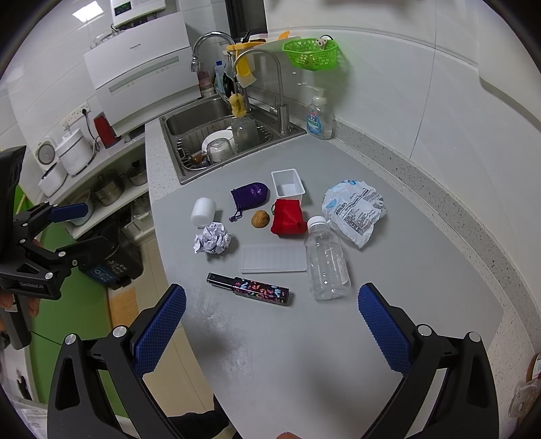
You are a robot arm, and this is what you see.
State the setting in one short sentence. It is a kitchen with a grey speckled countertop.
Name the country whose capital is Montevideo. Montevideo is the capital of Uruguay.
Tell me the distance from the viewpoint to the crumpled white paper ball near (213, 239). Approximately 32.5 cm
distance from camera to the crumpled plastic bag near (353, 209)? Approximately 31.4 cm
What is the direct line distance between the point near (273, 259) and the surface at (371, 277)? Approximately 16.3 cm
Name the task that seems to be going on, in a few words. Possibly picking up scattered litter
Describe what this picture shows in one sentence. Black gripper jaws with blue pads are held over a grey counter scattered with small items such as a clear bottle, crumpled wrappers and a dark patterned box, with a sink behind them.
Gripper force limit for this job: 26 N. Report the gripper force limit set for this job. 26 N
